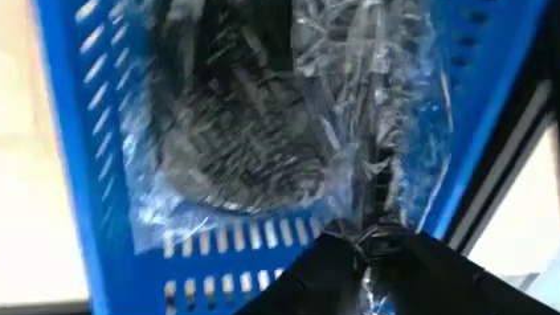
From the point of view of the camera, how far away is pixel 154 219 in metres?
0.146

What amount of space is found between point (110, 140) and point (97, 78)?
0.019 metres

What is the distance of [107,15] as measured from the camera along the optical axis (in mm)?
108

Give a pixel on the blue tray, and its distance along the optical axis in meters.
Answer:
[74,119], 0.094 meters

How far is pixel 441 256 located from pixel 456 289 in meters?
0.014

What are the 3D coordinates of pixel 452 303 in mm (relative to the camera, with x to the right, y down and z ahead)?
(26, 22, 61)

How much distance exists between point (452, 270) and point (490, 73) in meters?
0.067

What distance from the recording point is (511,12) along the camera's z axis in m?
0.103

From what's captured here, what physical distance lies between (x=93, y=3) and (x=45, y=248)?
5.09 inches

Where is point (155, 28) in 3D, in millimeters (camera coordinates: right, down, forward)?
(-35, -37, 126)

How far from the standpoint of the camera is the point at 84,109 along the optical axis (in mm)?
98

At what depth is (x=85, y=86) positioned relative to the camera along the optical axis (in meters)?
0.098

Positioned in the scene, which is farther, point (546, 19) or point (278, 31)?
point (278, 31)

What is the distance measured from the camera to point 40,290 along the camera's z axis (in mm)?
204

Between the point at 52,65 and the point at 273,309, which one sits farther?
the point at 52,65

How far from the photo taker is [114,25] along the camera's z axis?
0.112 meters

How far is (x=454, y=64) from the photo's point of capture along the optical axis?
0.407 ft

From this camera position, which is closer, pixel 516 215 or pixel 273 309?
pixel 273 309
